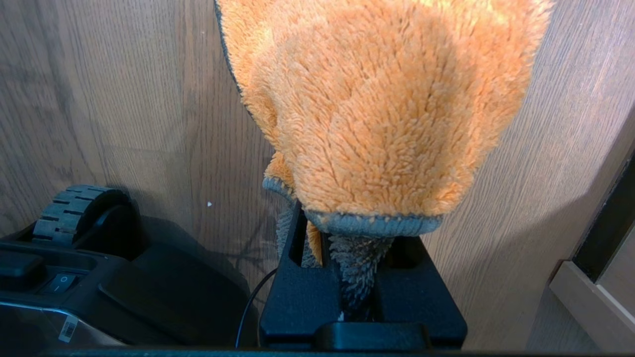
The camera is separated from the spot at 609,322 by 42.8 cm.
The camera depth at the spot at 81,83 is 42.6 cm.
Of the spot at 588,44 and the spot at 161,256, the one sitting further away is the spot at 161,256.
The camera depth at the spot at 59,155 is 47.5 cm.
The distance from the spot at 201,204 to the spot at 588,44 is 54.2 cm.
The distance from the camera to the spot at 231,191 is 48.1 cm.
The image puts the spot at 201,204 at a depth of 49.4 cm.
